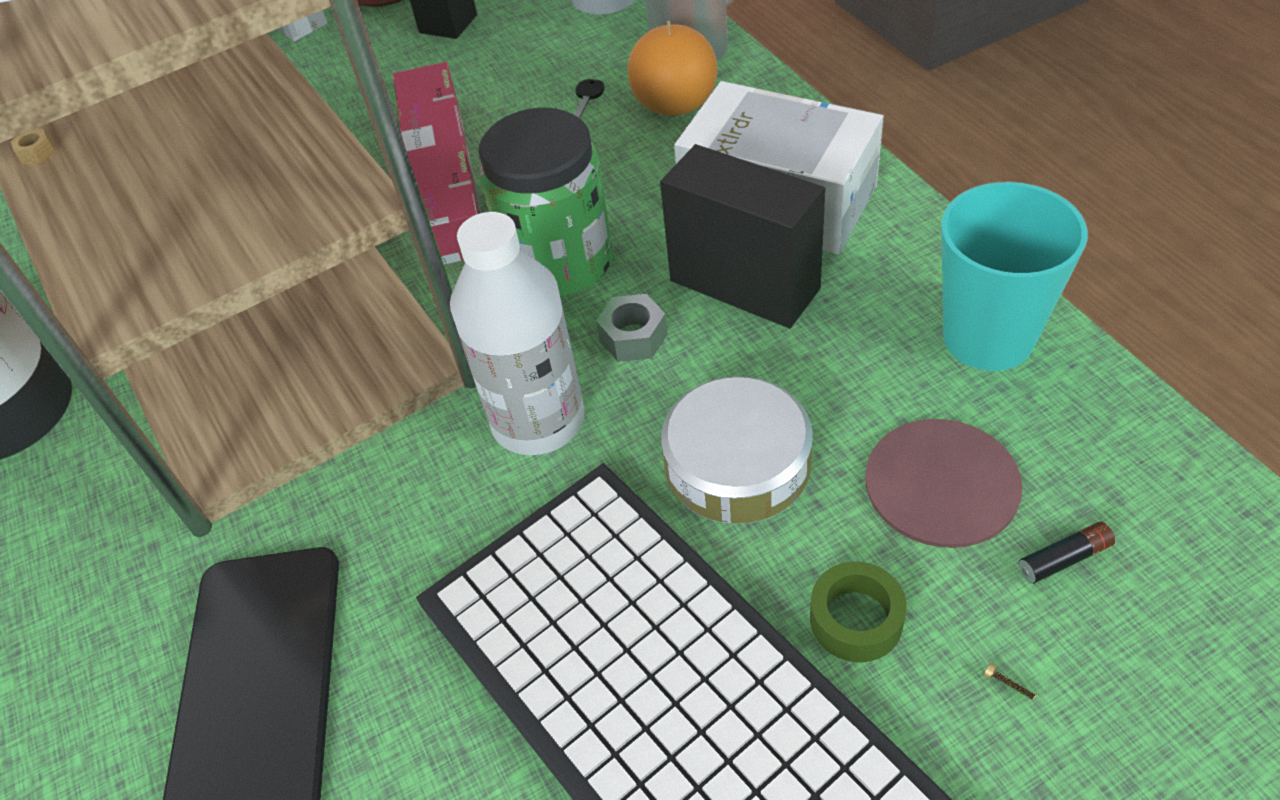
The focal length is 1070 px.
**Question:** Depth to the cup at (1011, 241), please. Tell me briefly.
**Answer:** Depth: 64.7 centimetres.

**Question:** Can you see whether the spot at (634, 584) or the spot at (11, 394) is farther from the camera? Answer in a sentence.
**Answer:** The spot at (11, 394) is farther.

**Question:** How much distance separates the camera from the spot at (29, 383)? Tell me briefly.
**Answer:** About 67.5 centimetres.

**Question:** Camera-wise, the can at (737, 449) or the spot at (850, 3), which is closer? Answer in a sentence.
**Answer:** The can at (737, 449) is closest.

